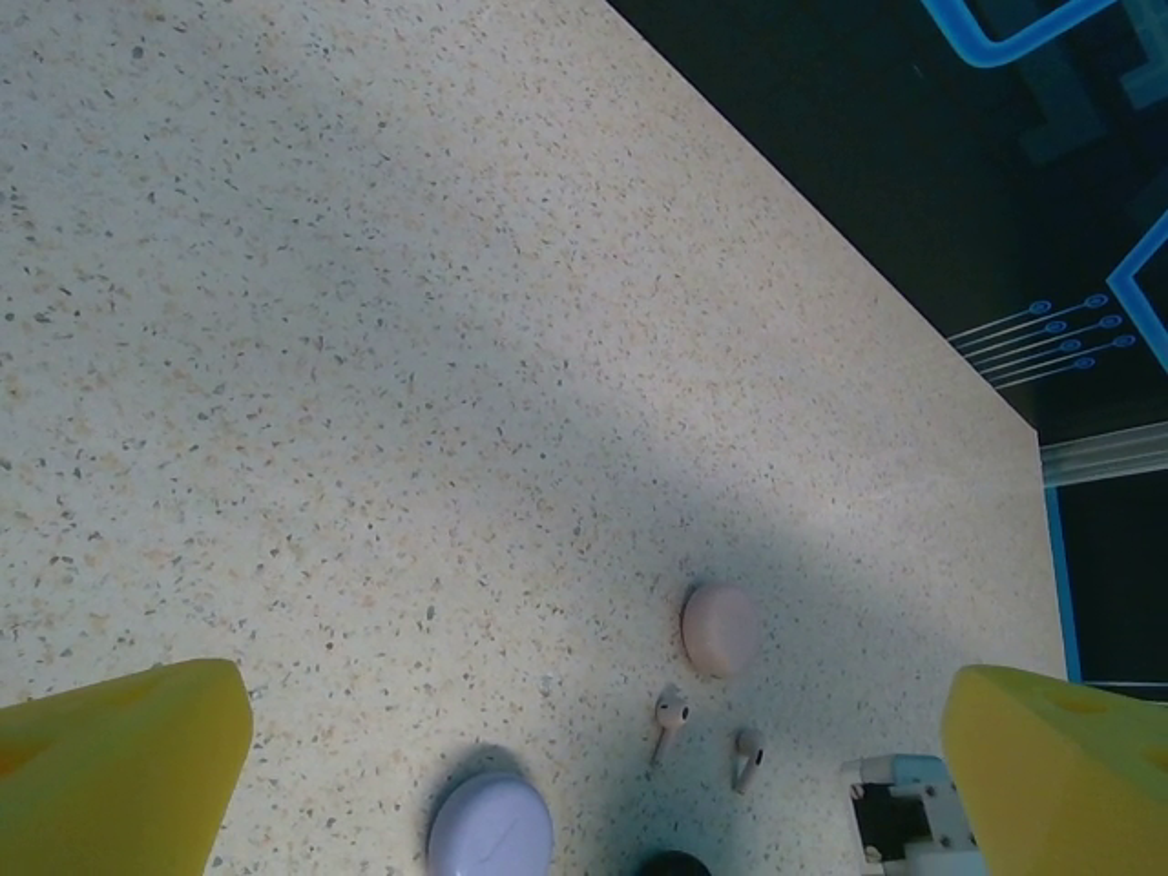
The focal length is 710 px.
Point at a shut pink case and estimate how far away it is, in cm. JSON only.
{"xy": [721, 626], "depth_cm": 36.0}
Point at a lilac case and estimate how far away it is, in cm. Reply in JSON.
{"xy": [490, 827], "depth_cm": 25.4}
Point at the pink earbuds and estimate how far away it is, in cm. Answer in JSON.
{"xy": [668, 718], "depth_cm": 33.5}
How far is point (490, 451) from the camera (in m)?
0.316
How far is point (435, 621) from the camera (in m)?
0.279
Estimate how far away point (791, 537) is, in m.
0.452
